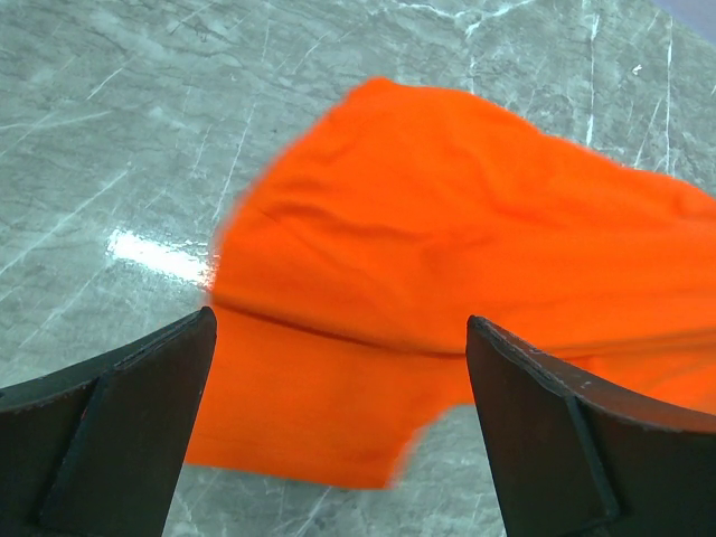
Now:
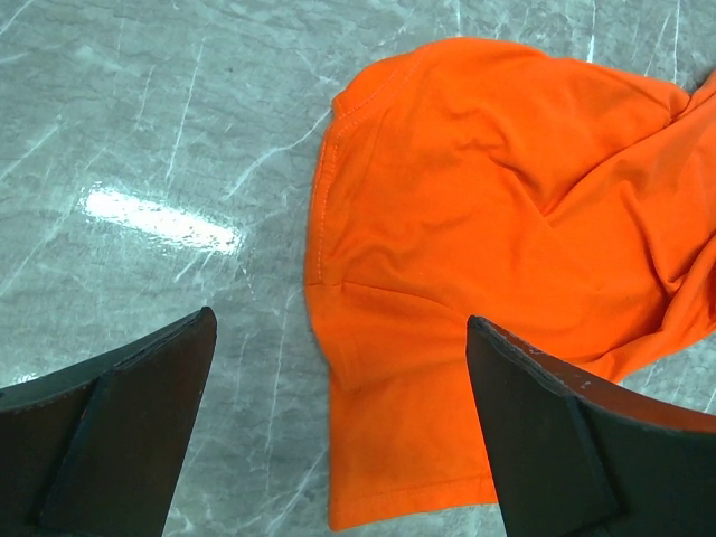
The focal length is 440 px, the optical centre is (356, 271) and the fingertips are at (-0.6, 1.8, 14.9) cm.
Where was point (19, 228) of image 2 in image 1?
[85, 255]
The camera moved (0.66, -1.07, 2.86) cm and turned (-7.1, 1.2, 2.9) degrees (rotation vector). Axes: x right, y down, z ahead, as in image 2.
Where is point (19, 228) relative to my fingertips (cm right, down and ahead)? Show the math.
Match in image 1: (85, 255)
Lens distortion: small
Without the rotation = (85, 255) rotated by (7.1, -1.2, -2.9) degrees = (67, 214)
Parallax in x = 67 - 19 = 48 px
Pixels from centre = 67 - 356 = -289 px
Depth = (focal length * move right - pixels from centre * move ahead) / parallax = (440 * 0.66 - (-289) * 2.86) / 48 = (290.4 - (-826.54)) / 48 = 1116.94 / 48 = 23.3 cm
Right of the camera ~ -18.1 cm
Down from the camera ~ -2.3 cm
From the fingertips = (right, down, depth) - fingertips = (-18.1, -2.3, 23.3) - (-0.6, 1.8, 14.9) = (-17.5, -4.1, 8.4) cm
If I closed now, would that point be between the fingertips? no
